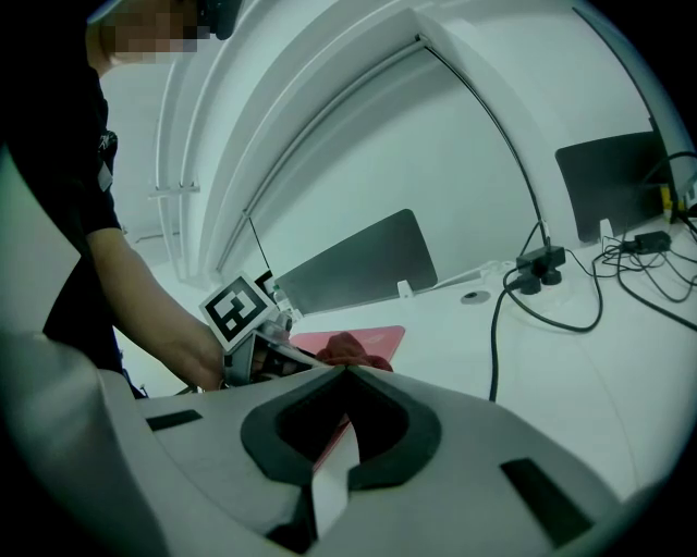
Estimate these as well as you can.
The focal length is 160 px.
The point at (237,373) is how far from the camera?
12.3 cm.
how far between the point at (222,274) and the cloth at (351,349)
318.4 cm.
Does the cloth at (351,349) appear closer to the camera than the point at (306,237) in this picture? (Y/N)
Y.
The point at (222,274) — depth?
249.4 cm.
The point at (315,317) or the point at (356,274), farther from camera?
The point at (315,317).
